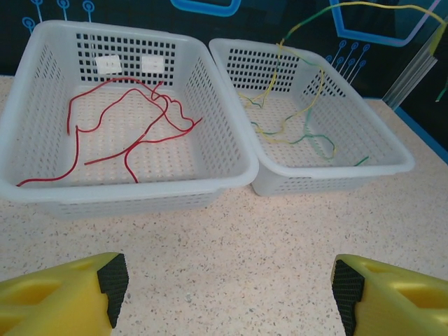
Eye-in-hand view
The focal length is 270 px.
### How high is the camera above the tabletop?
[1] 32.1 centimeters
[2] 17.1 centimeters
1

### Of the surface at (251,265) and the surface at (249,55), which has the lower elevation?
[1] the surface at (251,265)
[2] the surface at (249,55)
1

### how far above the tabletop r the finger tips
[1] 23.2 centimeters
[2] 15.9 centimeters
1

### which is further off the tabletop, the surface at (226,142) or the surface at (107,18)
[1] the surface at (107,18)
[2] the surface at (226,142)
1

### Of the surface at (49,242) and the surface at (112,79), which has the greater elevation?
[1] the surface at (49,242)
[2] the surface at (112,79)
2

